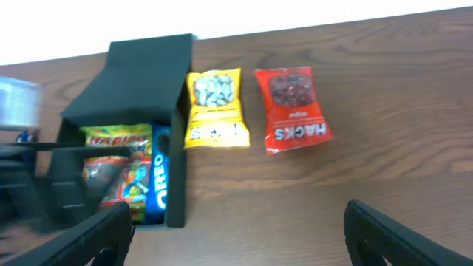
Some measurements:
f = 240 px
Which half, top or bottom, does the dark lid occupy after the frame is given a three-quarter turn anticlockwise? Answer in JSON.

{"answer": "top"}

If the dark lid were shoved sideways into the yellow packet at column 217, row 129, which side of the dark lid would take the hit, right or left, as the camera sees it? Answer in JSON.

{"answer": "right"}

